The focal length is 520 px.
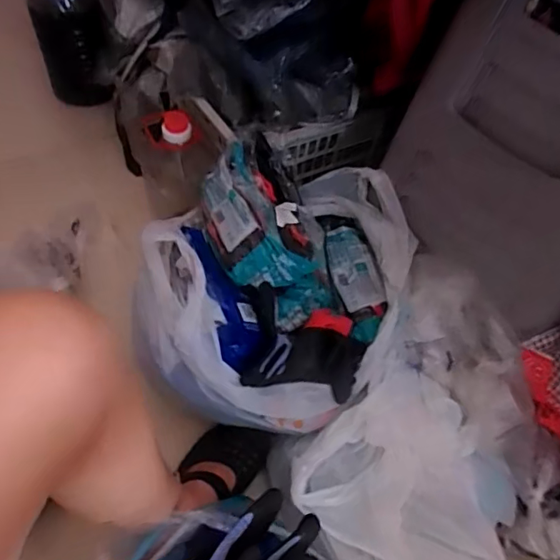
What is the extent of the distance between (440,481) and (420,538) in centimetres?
7.7

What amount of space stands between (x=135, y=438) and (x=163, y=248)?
0.331 m

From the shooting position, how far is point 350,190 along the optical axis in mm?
854

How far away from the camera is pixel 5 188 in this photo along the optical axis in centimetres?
130.6

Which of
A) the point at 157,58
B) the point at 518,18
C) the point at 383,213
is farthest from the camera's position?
the point at 157,58

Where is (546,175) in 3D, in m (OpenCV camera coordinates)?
(0.311, -0.122, 0.610)

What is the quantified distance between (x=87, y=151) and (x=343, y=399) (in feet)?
2.853

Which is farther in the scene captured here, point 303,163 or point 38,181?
point 38,181

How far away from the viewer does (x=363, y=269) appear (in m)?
0.814

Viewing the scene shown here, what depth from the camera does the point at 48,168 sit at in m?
1.253

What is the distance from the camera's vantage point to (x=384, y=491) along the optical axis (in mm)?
653

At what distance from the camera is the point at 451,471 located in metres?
0.666

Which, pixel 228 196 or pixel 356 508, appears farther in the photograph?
pixel 228 196

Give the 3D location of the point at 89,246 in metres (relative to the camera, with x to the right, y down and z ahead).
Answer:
(-0.384, -0.067, 1.047)

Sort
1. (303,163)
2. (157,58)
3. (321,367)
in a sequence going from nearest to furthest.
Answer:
(321,367)
(303,163)
(157,58)

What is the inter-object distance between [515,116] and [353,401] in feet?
1.341

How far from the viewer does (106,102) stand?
51.69 inches

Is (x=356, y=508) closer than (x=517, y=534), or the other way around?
(x=356, y=508)

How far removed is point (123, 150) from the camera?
1.168 metres

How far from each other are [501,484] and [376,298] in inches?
11.43

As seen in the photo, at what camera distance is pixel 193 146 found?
940 mm

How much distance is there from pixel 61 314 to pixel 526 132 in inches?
21.17

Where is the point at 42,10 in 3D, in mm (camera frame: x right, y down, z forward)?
(-541, -614, 1184)
